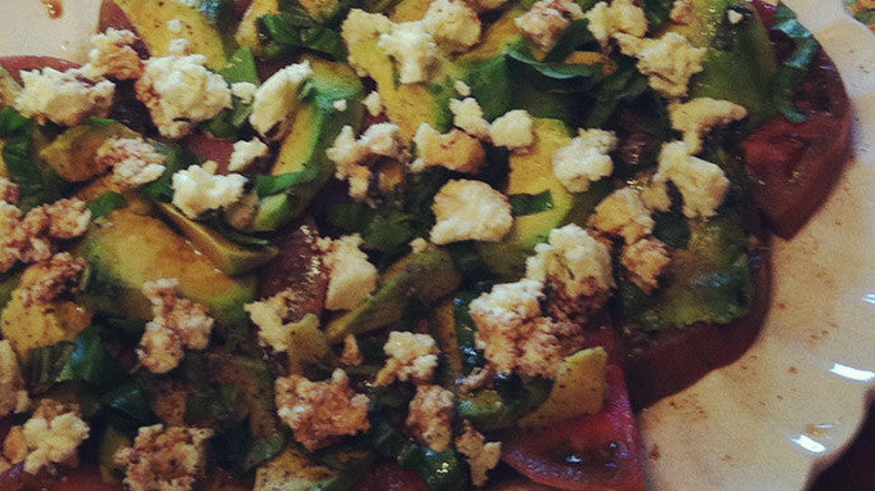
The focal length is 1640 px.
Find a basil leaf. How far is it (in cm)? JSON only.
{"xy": [26, 158], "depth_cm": 46.3}
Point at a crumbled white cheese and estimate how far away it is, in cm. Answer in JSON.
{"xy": [520, 330], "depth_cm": 42.5}
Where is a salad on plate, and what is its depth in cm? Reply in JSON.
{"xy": [342, 219], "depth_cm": 45.2}
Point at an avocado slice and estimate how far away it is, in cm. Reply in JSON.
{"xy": [722, 36], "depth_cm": 46.5}
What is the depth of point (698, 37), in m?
0.47
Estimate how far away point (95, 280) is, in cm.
44.2
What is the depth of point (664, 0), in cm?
47.3
